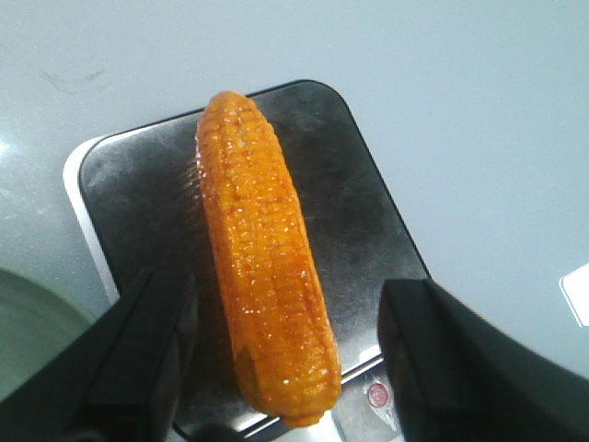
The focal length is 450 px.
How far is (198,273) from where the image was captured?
0.659 feet

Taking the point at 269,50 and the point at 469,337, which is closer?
the point at 469,337

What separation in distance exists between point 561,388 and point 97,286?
20.7 centimetres

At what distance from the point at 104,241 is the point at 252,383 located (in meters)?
0.09

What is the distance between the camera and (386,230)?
0.23 meters

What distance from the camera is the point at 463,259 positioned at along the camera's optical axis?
28.3 centimetres

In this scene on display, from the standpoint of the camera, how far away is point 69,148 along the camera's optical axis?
239 mm

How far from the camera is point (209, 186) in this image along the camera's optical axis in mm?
182

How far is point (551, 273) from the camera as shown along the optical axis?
0.973 ft

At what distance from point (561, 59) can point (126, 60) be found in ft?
1.06

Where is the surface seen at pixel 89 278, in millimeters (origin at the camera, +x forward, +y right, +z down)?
(223, -101, 38)

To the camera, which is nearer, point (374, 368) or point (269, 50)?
point (374, 368)

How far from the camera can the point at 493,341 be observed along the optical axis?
0.266ft

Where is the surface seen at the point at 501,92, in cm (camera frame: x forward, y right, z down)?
(33.1, 15.0, -7.8)

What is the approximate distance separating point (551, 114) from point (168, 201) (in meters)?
0.29

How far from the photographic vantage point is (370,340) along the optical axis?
0.21 meters

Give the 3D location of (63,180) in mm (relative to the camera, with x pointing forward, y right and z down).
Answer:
(234, -119, -10)

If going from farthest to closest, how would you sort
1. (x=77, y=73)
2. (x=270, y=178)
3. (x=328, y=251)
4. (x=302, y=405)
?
(x=77, y=73) → (x=328, y=251) → (x=270, y=178) → (x=302, y=405)

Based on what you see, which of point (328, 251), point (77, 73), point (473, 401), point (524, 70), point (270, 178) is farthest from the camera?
point (524, 70)

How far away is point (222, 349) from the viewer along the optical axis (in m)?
0.20

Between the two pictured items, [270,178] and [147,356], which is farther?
[270,178]

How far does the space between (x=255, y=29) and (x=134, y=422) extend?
264mm

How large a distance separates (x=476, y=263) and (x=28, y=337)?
0.810 feet
